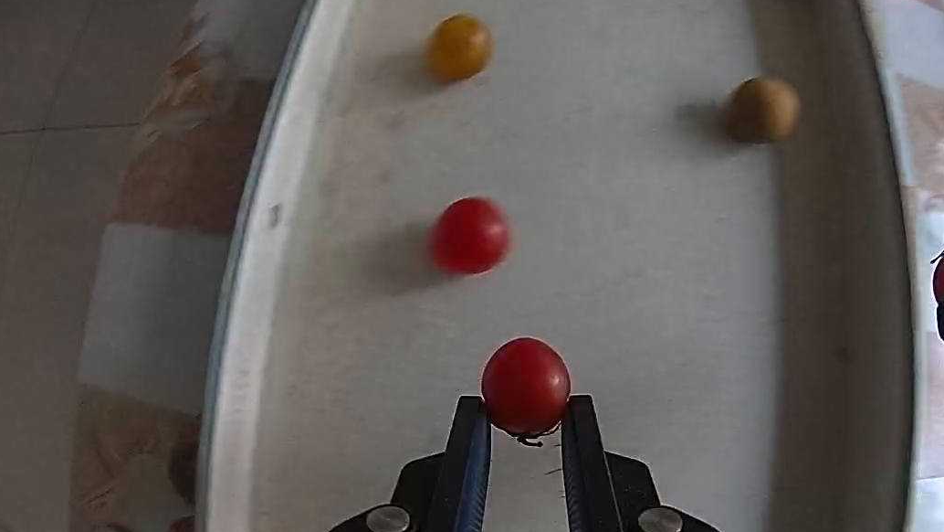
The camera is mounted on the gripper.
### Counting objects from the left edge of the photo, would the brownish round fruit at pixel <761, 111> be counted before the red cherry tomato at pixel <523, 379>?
no

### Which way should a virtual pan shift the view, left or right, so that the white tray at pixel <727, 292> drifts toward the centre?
right

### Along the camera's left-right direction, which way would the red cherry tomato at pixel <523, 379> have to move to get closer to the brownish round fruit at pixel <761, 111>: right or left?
right

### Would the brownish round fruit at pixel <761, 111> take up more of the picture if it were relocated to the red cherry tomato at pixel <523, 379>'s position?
yes

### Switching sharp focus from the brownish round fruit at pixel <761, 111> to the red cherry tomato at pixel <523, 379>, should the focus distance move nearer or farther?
nearer

